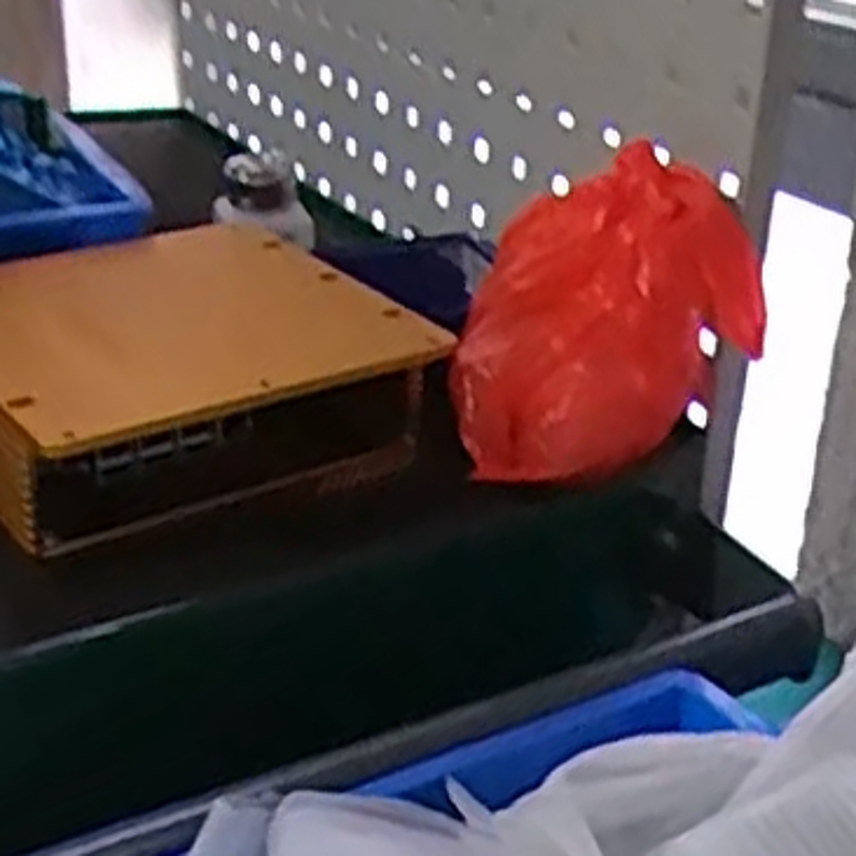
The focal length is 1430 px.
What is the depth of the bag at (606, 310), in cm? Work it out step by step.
Endpoints: (629, 141), (627, 464)
Physical size: about 13.8 cm
Size in the image = sqrt((629 - 627)^2 + (464 - 141)^2) = 323 px
Distance = focal length * physical size / size in the image = 1430 * 13.8 / 323 = 61.1 cm
